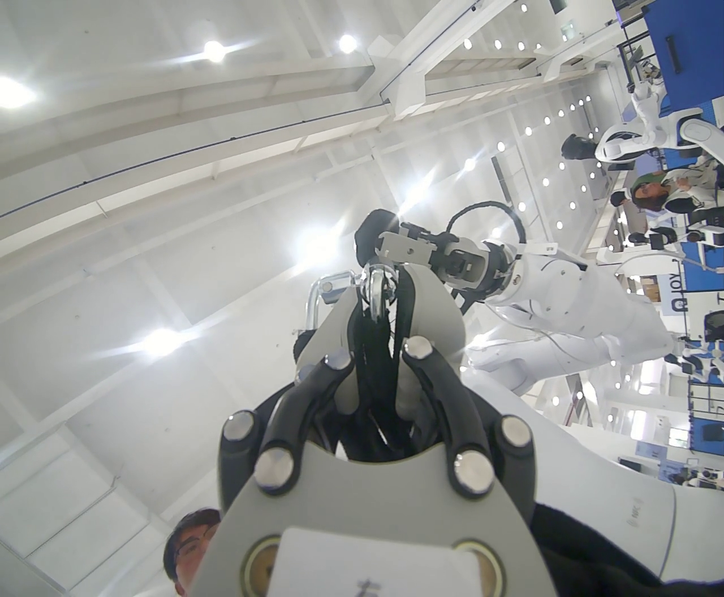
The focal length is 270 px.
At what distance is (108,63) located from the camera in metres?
2.06

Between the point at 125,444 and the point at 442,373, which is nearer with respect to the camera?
the point at 442,373

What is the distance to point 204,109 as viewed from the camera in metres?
2.82

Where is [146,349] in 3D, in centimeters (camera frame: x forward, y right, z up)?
(257.8, -227.9, -67.0)

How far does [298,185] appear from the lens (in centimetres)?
351.9

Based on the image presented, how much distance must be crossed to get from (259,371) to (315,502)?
3.55m

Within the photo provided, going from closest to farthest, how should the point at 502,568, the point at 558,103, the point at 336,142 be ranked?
the point at 502,568 < the point at 336,142 < the point at 558,103

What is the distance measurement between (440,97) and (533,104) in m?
3.27

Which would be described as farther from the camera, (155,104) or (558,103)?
(558,103)

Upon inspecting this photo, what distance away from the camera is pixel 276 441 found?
0.207 ft

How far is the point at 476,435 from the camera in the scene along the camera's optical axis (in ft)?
0.21

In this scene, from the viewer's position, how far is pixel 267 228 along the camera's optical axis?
3322 millimetres

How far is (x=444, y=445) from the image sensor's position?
2.56 inches

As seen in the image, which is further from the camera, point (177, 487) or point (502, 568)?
point (177, 487)

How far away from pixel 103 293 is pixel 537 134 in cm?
830.2

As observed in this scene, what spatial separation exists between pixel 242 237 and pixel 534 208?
617.6 cm

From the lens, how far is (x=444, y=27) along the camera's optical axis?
3.23 m

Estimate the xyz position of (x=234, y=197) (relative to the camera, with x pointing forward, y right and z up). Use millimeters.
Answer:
(3110, -1595, 1034)

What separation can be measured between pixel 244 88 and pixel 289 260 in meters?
2.05

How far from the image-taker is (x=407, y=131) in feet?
15.01

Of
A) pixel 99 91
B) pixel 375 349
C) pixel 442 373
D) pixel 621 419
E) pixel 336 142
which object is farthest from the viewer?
pixel 621 419

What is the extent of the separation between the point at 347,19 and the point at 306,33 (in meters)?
0.79

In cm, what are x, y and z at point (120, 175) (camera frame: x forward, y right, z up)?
(218.6, -221.5, 96.7)
